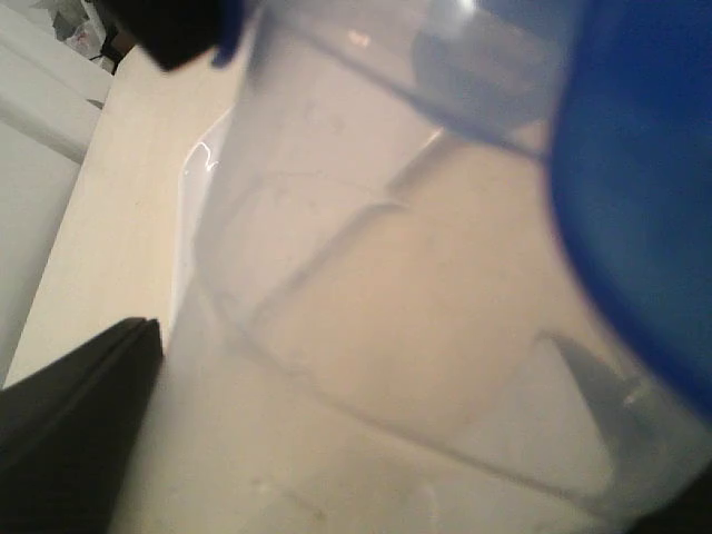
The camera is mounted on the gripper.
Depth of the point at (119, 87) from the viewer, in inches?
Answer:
30.3 in
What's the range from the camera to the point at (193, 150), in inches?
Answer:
16.7 in
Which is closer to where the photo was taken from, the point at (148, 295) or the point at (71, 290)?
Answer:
The point at (148, 295)
